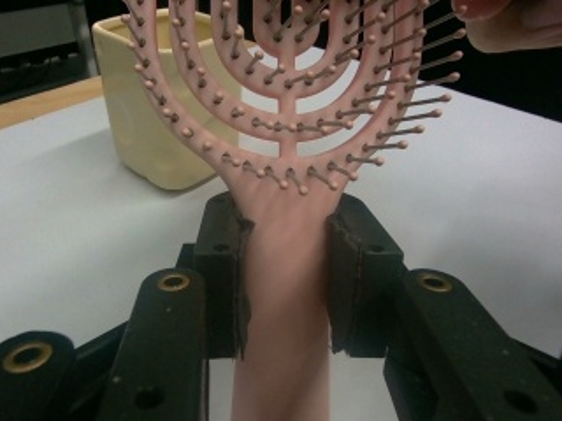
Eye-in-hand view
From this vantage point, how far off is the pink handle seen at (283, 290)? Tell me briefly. Roughly 9.4 cm.
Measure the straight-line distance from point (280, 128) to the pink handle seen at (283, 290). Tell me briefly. 3.9 cm or so.
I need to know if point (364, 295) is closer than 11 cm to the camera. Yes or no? yes
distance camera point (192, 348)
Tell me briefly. Roughly 5.5 cm.
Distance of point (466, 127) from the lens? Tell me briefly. Around 42.7 cm.
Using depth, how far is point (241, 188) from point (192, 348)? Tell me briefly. Roughly 4.4 cm in a straight line.
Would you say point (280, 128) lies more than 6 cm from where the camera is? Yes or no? yes
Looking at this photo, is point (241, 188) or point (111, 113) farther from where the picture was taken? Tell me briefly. Point (111, 113) is further away.
